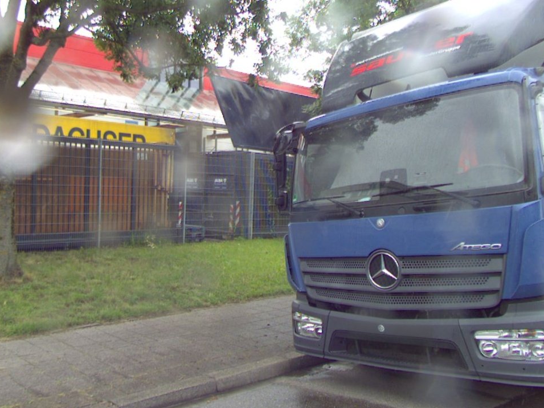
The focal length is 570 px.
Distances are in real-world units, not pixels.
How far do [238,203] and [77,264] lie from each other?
284 inches

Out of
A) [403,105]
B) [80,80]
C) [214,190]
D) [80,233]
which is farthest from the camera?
[80,80]

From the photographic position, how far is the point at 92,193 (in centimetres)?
1270

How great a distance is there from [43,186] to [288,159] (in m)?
8.17

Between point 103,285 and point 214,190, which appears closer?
point 103,285

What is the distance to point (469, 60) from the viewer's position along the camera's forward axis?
184 inches

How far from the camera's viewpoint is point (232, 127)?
1691 cm

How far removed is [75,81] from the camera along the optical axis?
2454 centimetres

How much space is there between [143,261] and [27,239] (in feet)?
8.52

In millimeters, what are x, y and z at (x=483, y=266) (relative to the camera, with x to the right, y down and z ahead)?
(1433, 414, 4199)

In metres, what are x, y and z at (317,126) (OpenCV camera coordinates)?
(0.40, -0.70, 5.40)

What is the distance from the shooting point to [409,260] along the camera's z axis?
458 cm

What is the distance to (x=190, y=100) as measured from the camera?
97.8 ft

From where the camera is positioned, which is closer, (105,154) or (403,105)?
(403,105)

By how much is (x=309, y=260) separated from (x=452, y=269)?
1285 millimetres

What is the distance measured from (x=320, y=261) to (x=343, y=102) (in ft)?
4.76

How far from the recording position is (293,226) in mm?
5370

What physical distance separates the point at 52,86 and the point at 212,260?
18.7 m

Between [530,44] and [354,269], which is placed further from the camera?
[530,44]

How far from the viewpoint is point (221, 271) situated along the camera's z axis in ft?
32.5

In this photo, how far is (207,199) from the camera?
17265mm

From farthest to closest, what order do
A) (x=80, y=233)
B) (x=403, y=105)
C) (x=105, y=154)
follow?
(x=105, y=154), (x=80, y=233), (x=403, y=105)

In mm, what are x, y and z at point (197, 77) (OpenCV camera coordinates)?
(-1407, -2282, 10533)
